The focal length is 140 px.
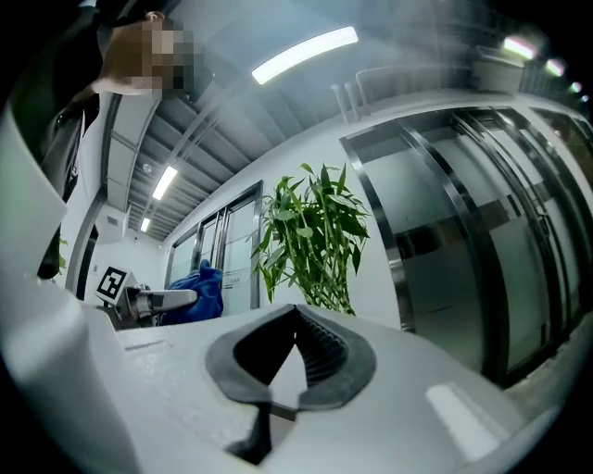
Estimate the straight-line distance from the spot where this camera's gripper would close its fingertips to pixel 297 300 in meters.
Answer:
1.044

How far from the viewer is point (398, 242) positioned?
0.862m

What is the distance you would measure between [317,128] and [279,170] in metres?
0.876

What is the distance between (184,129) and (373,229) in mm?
2925

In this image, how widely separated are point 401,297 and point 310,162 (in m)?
1.563

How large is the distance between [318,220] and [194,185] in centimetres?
318.6

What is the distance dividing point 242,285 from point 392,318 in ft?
4.821

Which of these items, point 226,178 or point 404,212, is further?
point 226,178

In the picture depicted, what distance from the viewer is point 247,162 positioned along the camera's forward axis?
2.312 m

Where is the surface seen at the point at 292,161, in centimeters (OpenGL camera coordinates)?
(-6.7, 97.8, -170.1)

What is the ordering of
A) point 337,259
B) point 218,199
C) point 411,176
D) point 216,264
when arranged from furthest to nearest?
point 218,199 → point 216,264 → point 411,176 → point 337,259

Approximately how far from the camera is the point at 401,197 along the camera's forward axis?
0.950m

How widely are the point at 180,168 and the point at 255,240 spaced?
2.392m

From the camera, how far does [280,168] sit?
1.770 m

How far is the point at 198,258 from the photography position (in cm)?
231.5

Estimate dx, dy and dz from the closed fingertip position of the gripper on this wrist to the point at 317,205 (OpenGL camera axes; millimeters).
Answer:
(105, 205, -565)

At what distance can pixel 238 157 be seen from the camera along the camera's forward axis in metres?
2.233

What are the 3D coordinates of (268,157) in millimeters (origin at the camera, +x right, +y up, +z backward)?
(-473, 1270, -2066)

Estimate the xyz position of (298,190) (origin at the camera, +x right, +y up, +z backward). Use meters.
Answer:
(0.015, 0.490, -1.450)

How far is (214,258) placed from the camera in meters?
1.927

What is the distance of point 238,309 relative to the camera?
142.7 centimetres

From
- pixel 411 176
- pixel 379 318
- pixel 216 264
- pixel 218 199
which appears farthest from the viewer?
pixel 218 199

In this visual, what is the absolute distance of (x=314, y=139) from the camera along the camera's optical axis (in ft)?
5.415

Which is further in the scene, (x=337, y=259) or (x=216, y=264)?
(x=216, y=264)

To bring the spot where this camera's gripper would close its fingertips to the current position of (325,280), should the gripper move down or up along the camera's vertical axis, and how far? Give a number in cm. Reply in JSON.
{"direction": "down", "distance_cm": 13.9}

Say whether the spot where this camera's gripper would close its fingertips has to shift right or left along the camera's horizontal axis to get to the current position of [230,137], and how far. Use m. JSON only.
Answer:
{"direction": "left", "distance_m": 1.079}

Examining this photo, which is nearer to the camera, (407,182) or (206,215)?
(407,182)
